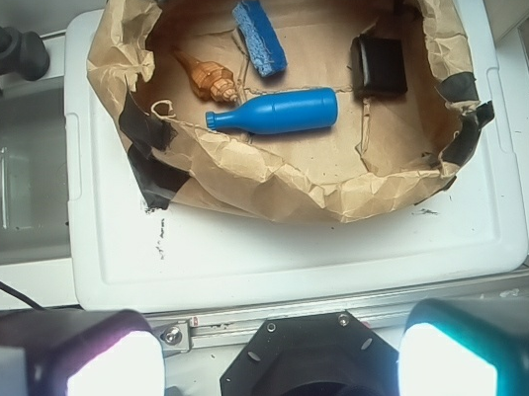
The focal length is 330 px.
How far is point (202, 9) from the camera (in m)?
0.298
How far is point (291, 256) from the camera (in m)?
0.290
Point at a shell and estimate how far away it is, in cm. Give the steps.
Position in the image: (209, 77)
Opposite edges: (198, 97), (210, 61)
Size in pixels = √((210 - 198)² + (97 - 61)²) = 38 px
Physical size ≈ 3.2 cm
Depth = focal length × physical size / size in pixels = 330 × 3.2 / 38 = 27.8 cm
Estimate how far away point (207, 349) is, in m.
0.299
